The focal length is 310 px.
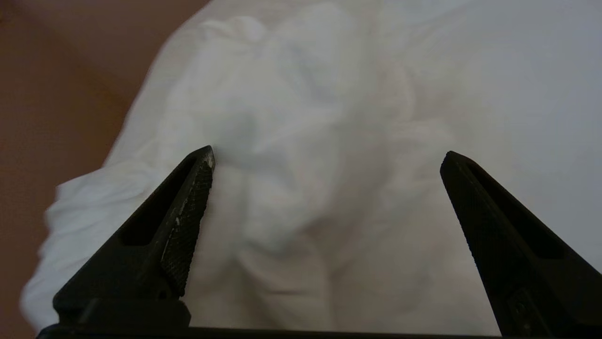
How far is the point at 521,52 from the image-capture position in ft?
0.64

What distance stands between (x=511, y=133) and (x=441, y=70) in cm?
7.6

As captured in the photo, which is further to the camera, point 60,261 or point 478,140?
point 60,261

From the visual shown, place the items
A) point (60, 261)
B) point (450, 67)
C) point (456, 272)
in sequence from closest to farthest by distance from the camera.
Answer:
1. point (456, 272)
2. point (450, 67)
3. point (60, 261)

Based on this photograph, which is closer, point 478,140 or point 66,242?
point 478,140

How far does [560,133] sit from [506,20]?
10.2cm

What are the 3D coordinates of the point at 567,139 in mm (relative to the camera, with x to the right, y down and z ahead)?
(143, -18, 163)

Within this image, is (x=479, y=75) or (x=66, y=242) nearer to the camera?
(x=479, y=75)

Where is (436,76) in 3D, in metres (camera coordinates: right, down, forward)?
(0.101, -0.072, 0.227)

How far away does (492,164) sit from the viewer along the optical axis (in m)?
0.17

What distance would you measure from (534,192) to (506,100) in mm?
60

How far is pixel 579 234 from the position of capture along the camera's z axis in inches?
5.96

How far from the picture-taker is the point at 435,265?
17.8cm

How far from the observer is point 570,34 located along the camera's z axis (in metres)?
0.18

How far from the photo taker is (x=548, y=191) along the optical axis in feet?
0.53

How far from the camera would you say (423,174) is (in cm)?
19.7

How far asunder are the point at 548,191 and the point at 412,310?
97 millimetres

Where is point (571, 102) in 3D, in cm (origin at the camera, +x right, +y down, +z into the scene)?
(15.0, -3.9, 16.7)

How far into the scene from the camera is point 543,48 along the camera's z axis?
189mm

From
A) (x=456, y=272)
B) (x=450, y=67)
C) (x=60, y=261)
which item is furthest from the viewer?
(x=60, y=261)

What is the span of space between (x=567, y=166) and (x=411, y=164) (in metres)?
0.08

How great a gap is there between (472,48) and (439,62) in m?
0.02

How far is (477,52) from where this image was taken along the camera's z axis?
0.22 metres
